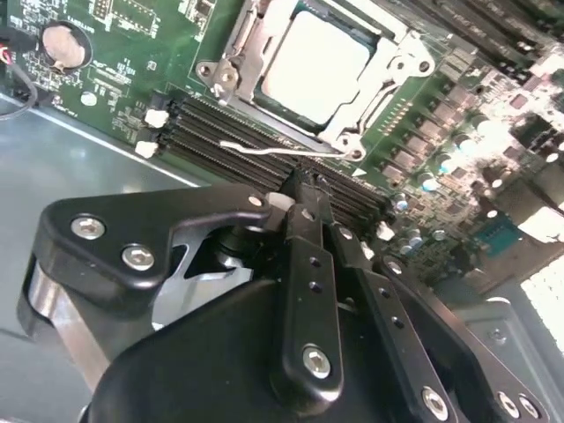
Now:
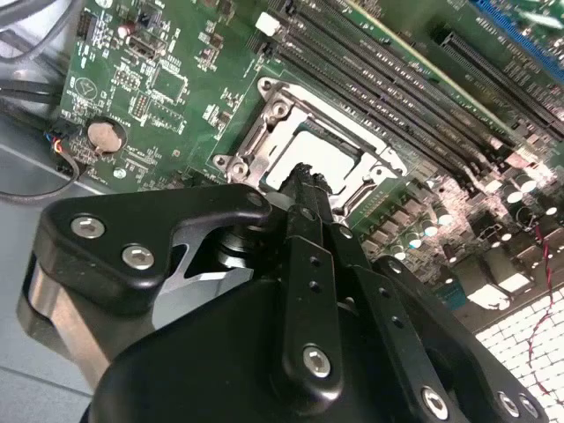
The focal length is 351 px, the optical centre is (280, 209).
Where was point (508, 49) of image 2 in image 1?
out of view
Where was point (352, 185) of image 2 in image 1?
[367, 89]
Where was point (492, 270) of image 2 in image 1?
[547, 193]
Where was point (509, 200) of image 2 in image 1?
out of view
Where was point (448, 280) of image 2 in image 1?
[492, 213]
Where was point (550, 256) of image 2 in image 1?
out of view
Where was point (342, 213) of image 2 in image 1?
[357, 131]
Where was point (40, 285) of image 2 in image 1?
on the gripper
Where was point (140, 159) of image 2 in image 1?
[111, 78]
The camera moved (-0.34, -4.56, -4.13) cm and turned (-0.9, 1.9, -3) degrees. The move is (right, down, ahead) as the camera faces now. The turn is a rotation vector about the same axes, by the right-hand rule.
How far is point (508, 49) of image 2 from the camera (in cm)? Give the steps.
Same point in image 1: out of view, so can't triangulate
Estimated depth ≈ 16.7 cm
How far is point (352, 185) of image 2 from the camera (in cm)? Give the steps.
Same point in image 1: (367, 89)
Lens distortion: small
Corrected for the turn = (367, 89) rotated by (0.9, -1.9, 3) degrees = (361, 88)
Disparity in y = 88 - 185 = -97 px
Pixels from centre = 88 - 209 = -121 px
Depth = (focal length × move down - pixels from centre × move ahead) / disparity = (351 × (-4.56) - (-121) × (-4.13)) / (-97) = (-1600.56 - 499.73) / (-97) = -2100.29 / (-97) = 21.7 cm
